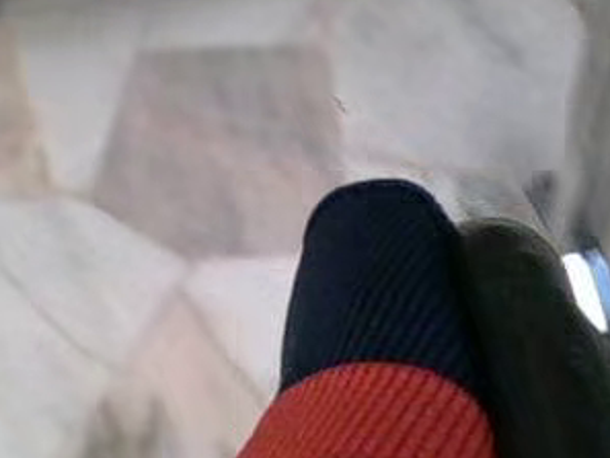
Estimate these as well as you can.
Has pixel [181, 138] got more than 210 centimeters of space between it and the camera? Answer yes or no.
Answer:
no
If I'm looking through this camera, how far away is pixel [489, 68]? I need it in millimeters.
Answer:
Approximately 837 millimeters.
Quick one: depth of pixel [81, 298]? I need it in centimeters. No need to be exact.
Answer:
84 centimeters.
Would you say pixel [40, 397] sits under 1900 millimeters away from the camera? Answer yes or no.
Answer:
yes
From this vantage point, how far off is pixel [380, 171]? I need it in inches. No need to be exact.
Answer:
The depth is 32 inches.
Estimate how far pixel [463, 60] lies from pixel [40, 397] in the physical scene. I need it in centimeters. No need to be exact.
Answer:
About 53 centimeters, straight-line.
